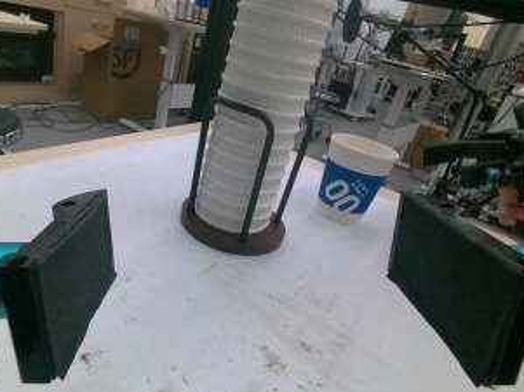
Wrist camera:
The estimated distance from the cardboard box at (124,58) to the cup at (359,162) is 8 feet.
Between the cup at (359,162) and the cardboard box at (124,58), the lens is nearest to the cup.
